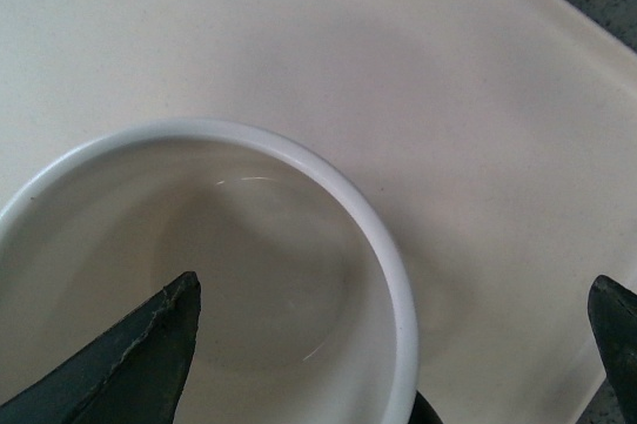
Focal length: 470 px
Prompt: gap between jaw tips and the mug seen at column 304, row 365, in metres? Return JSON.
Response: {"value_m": 0.092}

